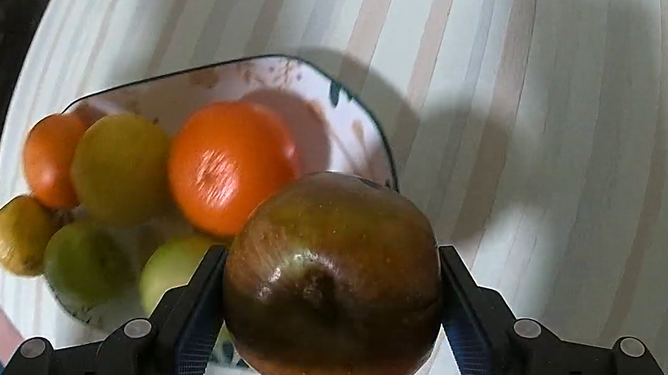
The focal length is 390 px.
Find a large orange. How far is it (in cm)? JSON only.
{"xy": [231, 167], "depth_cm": 15.3}
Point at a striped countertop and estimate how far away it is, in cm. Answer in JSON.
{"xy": [550, 43], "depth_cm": 17.3}
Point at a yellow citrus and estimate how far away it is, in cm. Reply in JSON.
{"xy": [121, 167], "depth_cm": 17.1}
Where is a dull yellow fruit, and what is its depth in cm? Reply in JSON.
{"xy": [20, 234], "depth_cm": 18.4}
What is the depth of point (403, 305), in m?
0.081
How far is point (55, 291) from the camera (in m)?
0.185
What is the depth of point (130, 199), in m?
0.174
